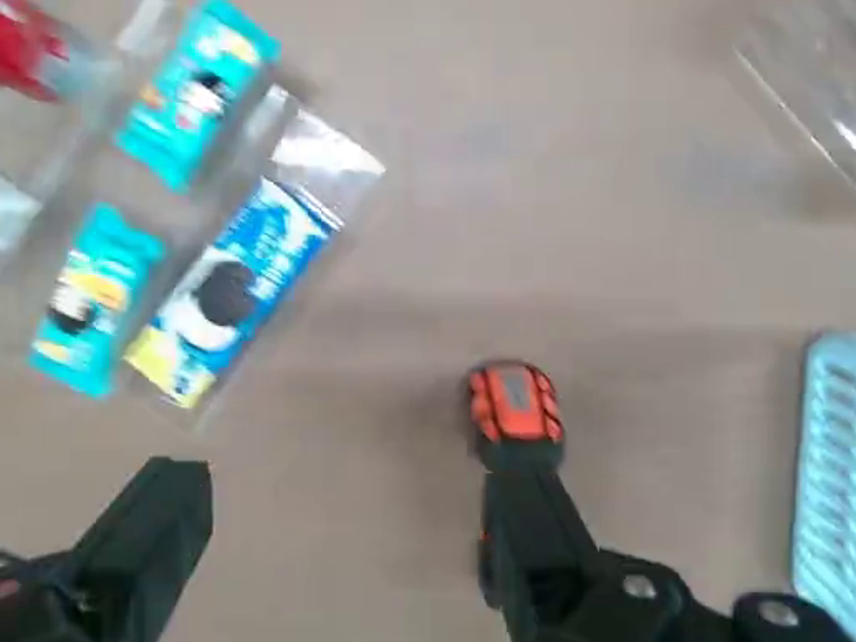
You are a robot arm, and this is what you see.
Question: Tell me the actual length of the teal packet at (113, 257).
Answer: 12.0 centimetres

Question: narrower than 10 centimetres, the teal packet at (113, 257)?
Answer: yes

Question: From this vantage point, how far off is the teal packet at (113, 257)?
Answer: 43.2 centimetres

